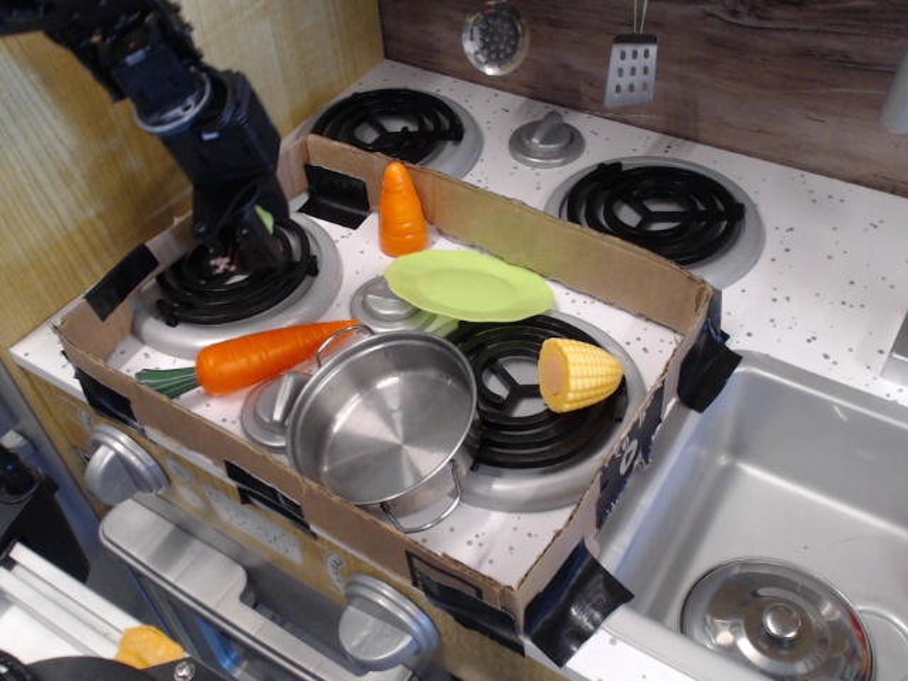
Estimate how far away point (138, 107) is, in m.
0.405
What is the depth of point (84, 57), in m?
0.379
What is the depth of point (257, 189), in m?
0.497
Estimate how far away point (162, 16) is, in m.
0.378
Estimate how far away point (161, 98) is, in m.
0.405
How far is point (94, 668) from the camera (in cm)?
27.0
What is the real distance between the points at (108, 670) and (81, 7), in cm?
24.8
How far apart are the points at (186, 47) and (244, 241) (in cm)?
10.6
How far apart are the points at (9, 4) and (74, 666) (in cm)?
23.1
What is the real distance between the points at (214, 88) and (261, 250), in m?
0.099
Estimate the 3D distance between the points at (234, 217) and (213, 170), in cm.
2.6
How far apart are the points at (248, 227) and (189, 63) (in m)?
0.087
